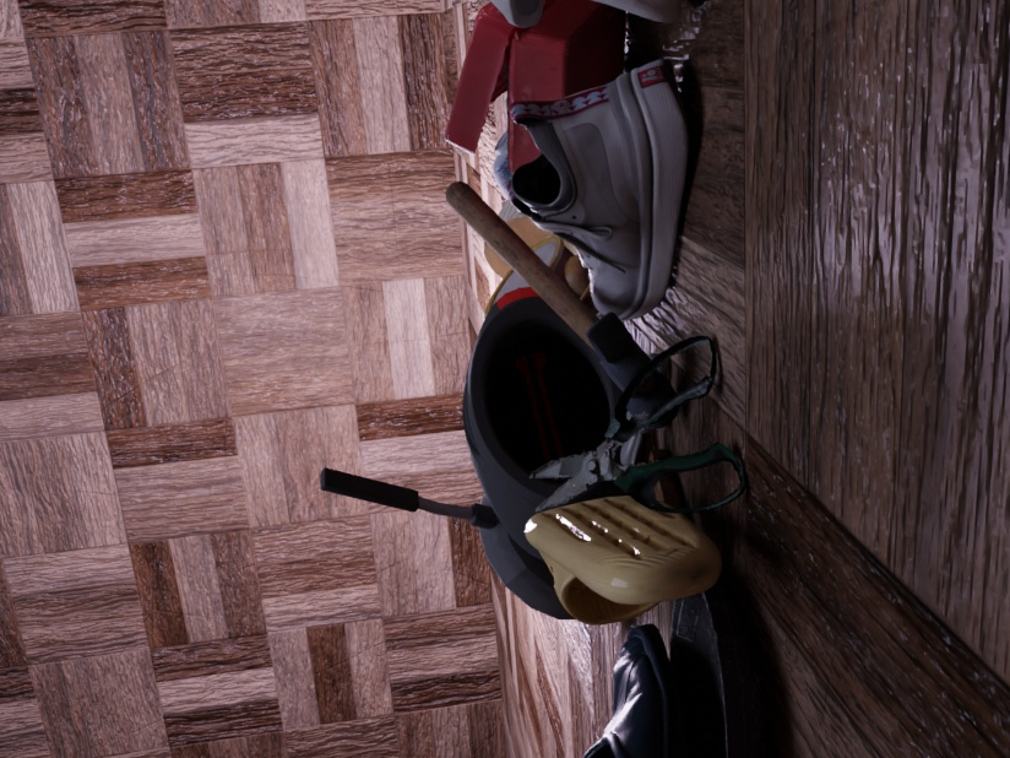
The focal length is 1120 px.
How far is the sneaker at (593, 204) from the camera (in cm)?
88.2
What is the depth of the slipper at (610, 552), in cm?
82.1
